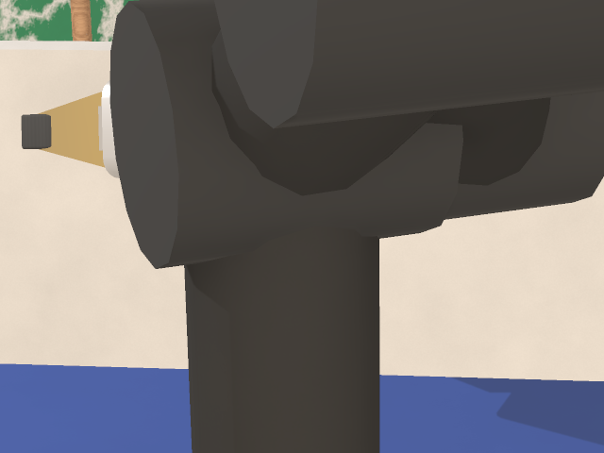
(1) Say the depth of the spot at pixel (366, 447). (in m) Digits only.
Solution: 0.527
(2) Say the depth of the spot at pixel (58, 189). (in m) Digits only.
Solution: 0.924
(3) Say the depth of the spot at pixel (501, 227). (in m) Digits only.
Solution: 0.903
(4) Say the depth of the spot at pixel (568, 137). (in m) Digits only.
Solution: 0.666
